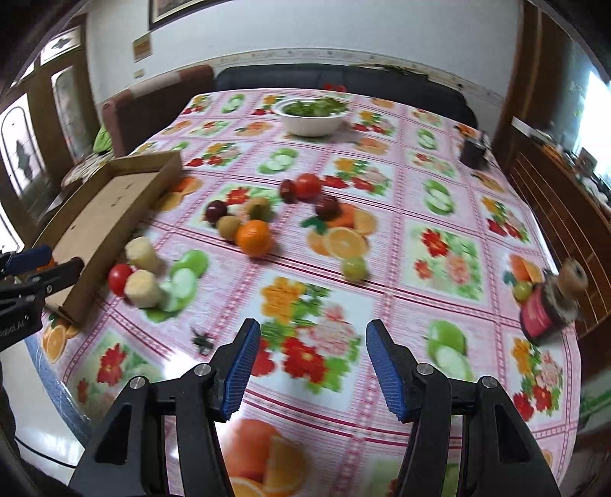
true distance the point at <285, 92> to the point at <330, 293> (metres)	0.564
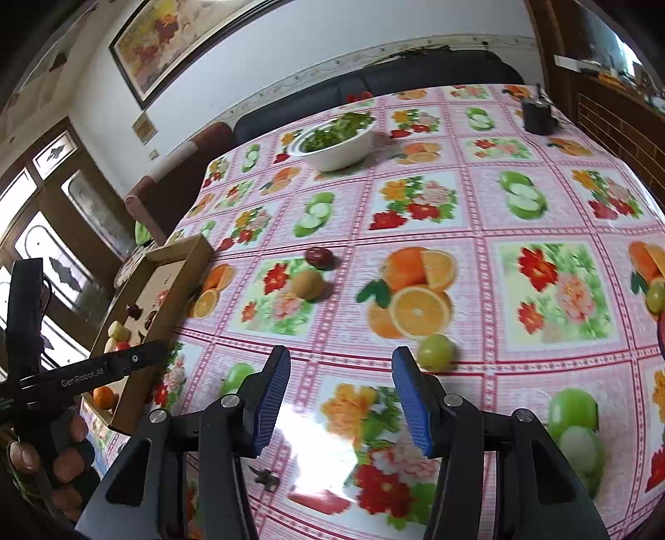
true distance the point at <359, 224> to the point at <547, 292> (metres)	0.195
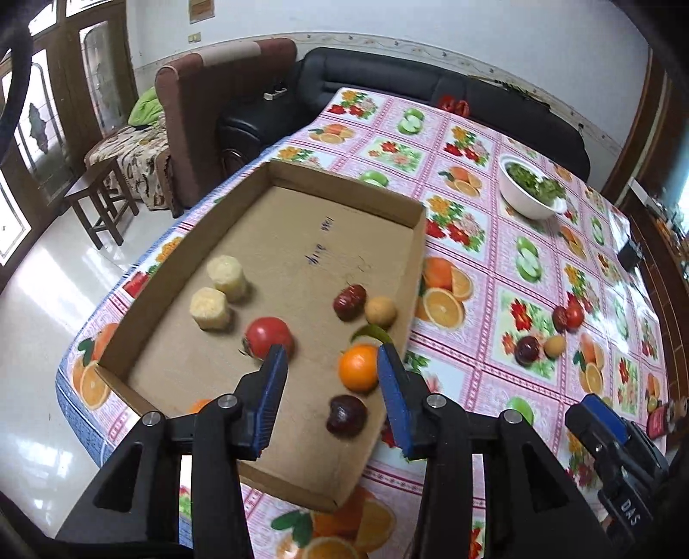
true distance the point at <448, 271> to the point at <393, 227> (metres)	0.082
